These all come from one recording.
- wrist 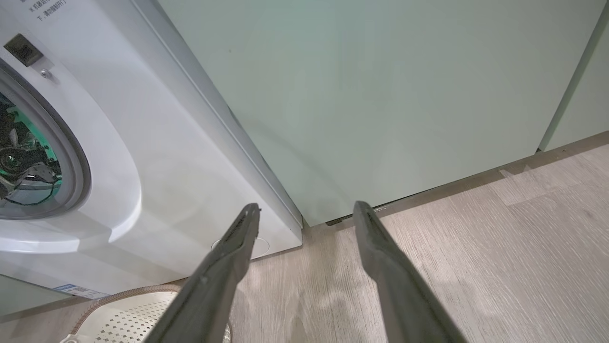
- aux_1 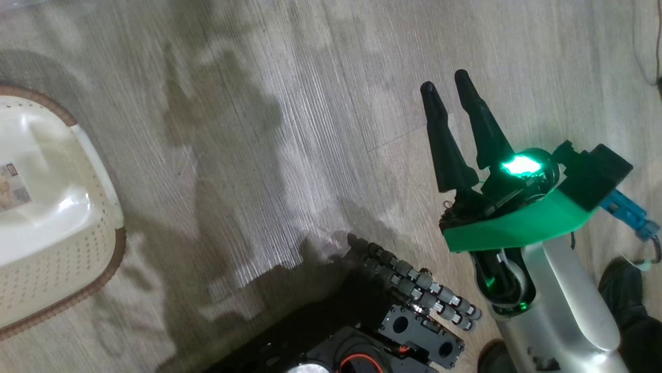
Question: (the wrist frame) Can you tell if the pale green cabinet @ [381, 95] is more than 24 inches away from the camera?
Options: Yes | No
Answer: No

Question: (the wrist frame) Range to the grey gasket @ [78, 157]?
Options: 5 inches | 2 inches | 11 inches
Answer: 11 inches

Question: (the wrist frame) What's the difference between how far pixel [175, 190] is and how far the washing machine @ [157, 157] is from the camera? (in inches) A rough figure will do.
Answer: 2 inches

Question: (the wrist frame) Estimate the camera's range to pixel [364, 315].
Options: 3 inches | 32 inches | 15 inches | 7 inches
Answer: 15 inches

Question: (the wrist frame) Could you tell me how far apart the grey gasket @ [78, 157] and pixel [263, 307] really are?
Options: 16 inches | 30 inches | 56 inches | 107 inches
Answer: 16 inches

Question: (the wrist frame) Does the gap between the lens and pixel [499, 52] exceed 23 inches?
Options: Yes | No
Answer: No

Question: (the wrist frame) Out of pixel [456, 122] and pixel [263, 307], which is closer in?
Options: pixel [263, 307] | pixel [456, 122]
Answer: pixel [456, 122]

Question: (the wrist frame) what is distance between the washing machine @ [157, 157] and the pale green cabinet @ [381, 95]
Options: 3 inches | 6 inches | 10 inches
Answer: 10 inches

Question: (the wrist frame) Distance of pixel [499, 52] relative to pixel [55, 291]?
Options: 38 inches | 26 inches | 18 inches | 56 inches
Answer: 38 inches

